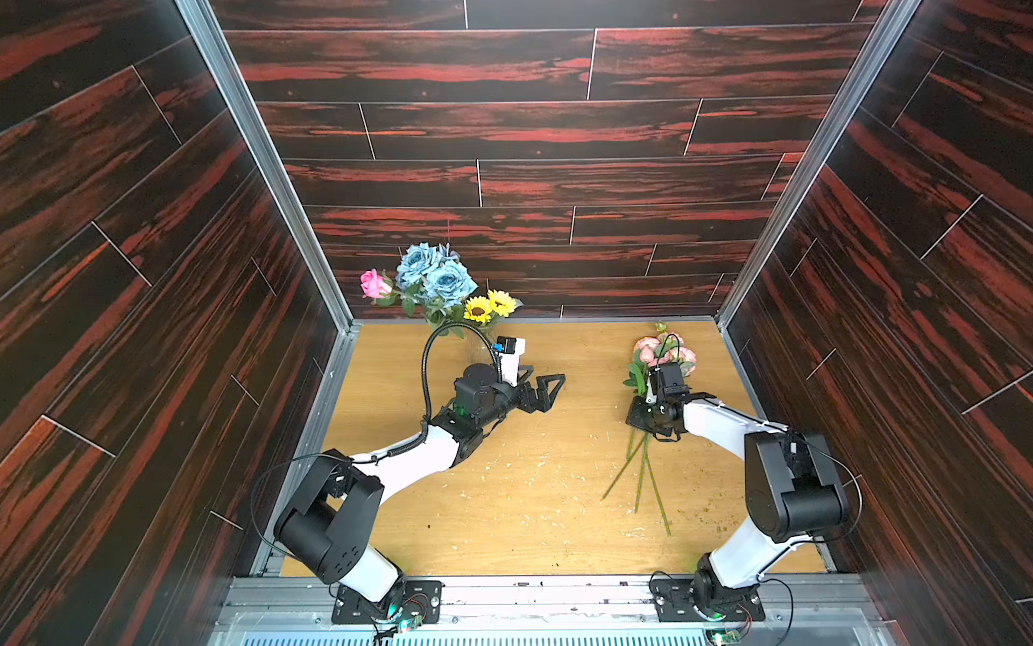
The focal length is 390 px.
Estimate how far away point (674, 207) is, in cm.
95.3
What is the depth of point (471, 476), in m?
0.915
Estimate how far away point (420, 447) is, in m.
0.568
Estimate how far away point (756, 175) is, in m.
0.900
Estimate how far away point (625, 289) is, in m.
1.175
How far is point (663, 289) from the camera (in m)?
1.176
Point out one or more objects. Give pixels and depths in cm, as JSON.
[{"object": "magenta rose", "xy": [374, 285], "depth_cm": 74.4}, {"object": "yellow sunflower small", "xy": [502, 302], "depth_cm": 96.2}]
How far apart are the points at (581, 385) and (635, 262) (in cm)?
36.6
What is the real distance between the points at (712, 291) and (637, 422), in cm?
55.7
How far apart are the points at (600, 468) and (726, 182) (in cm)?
72.4
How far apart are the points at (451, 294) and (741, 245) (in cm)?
79.5
